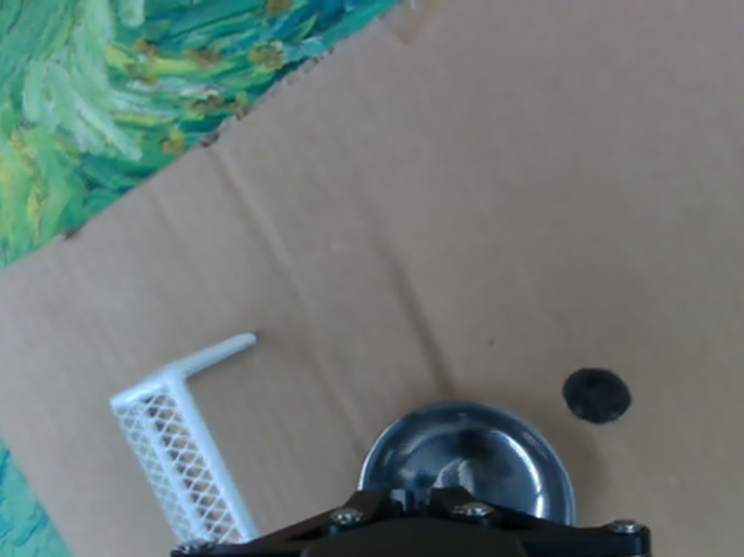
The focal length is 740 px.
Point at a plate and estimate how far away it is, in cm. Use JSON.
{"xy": [467, 466], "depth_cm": 26.7}
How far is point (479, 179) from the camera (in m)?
0.265
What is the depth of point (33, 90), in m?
0.306
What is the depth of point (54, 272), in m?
0.306
